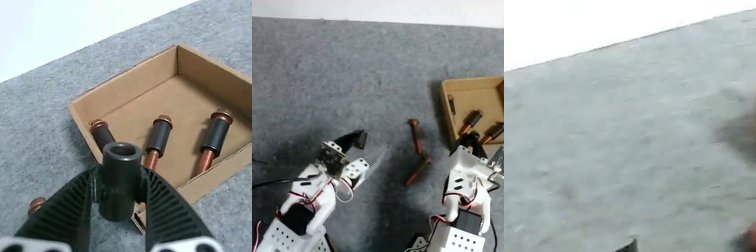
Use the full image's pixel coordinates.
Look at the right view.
Query: The surface at 619,30 is less than 100 cm from camera, true? Write 1 for yes and 0 for no.
Result: 1
Query: depth from camera for the surface at 525,148
Result: 35.6 cm.
Query: camera to the surface at 660,74 distance pls
Result: 43.7 cm.
Query: I need the depth offset of the surface at 720,78 relative to the surface at 604,156, please.
Result: 8.3 cm.
Query: Looking at this photo, what's the depth of the surface at 597,81?
Result: 43.3 cm.
